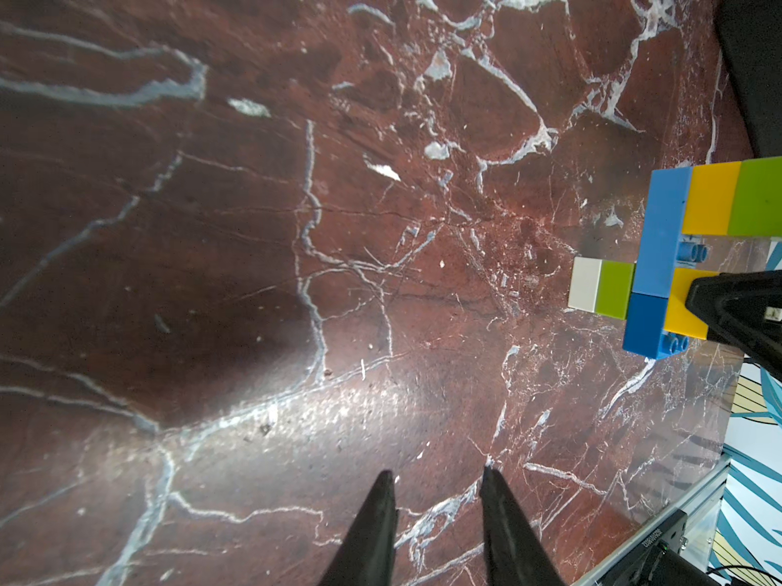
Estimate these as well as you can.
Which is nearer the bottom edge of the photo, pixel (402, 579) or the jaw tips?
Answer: pixel (402, 579)
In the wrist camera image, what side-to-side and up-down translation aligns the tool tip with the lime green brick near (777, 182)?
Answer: 15.9 cm to the right / 6.2 cm up
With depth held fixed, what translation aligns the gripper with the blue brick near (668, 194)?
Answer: 12.6 cm to the right / 5.2 cm up
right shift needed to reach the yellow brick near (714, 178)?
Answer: yep
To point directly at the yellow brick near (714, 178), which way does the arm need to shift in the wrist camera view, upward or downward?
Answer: up
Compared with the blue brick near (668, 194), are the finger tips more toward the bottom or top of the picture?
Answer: bottom
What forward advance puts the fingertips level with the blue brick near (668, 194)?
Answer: 12.2 cm
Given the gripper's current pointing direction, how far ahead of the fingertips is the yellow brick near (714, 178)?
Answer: 11.4 cm
